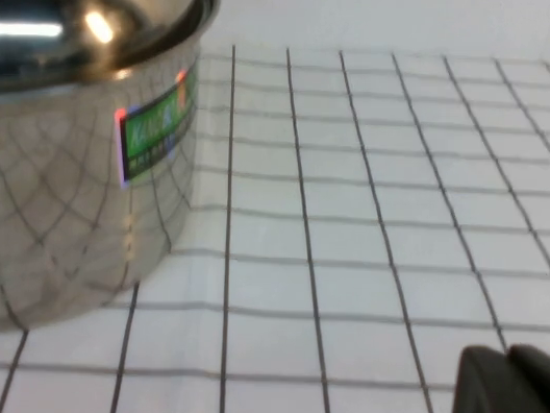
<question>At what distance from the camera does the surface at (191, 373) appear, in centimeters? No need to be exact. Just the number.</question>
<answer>29</answer>
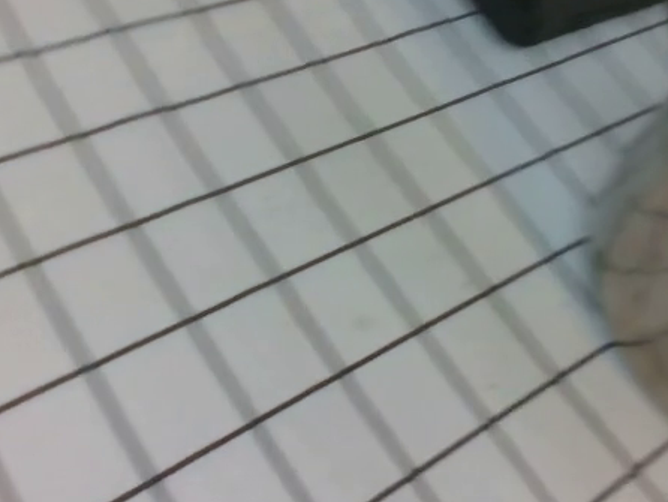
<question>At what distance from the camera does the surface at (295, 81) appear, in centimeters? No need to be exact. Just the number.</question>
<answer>42</answer>
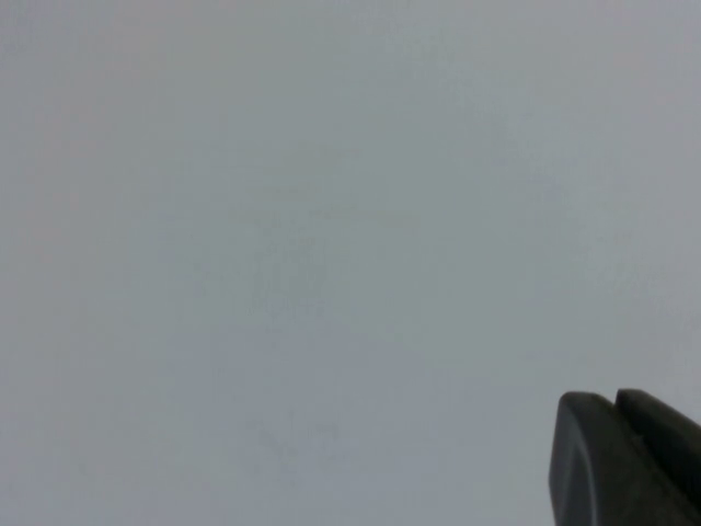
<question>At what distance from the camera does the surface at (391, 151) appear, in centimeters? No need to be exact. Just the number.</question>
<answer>33</answer>
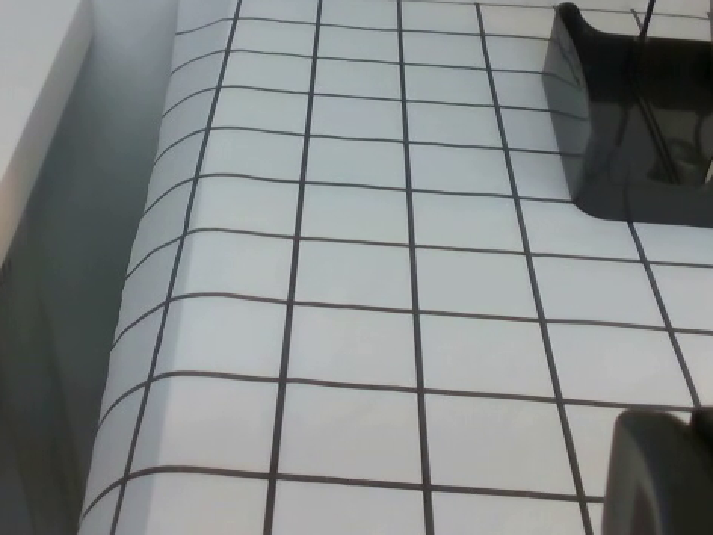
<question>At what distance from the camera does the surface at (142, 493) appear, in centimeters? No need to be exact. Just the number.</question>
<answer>29</answer>
